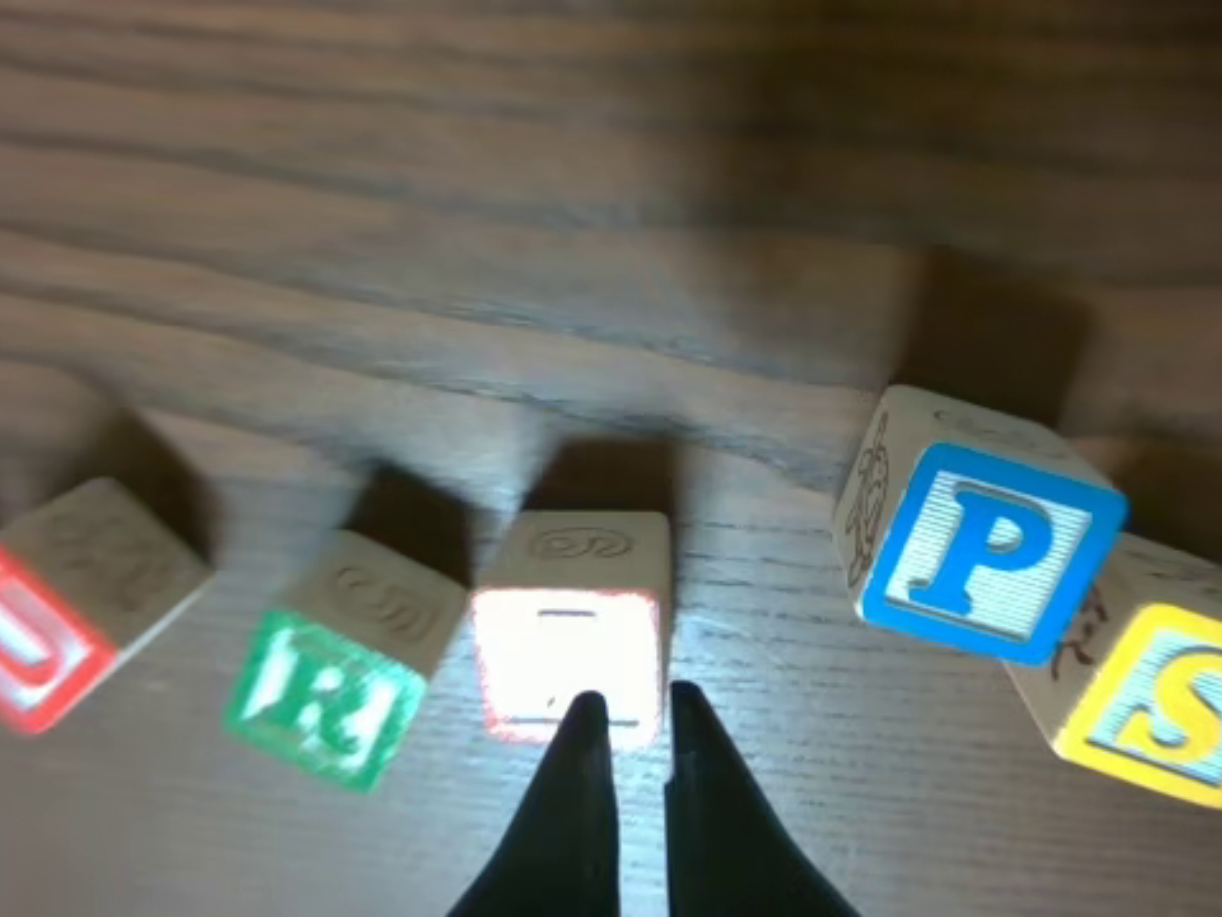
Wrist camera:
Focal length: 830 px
(1) To move the green-faced block at 327,701 closer to the middle of the picture, which way would it have to go, right or left?
A. left
B. right
Solution: B
(2) After rotating the photo 90 degrees clockwise, is the cube at 67,589 lower or higher than the green-faced block at 327,701?
A. lower
B. higher
Solution: B
